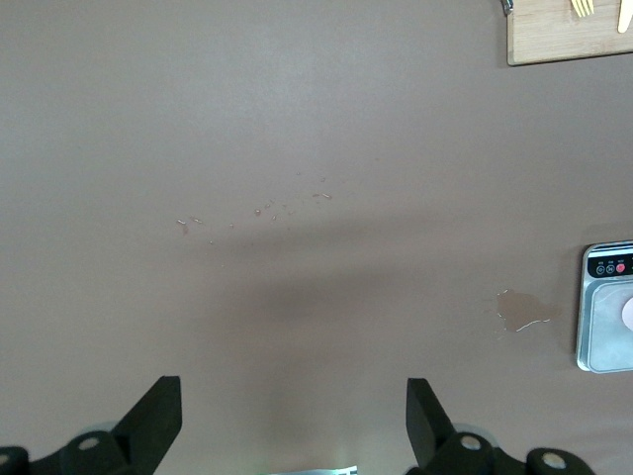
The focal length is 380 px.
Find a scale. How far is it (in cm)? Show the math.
Location: (605, 317)
Edge pixels: (604, 243), (604, 372)
Size in pixels = 372 - 243 = 129 px
Real size ~ 19.6 cm
Distance from the camera = focal length * real size / size in pixels = 380 * 19.6 / 129 = 57.7 cm
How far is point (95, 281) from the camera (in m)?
0.544
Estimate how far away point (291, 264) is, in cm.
54.9
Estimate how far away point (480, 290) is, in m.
0.568
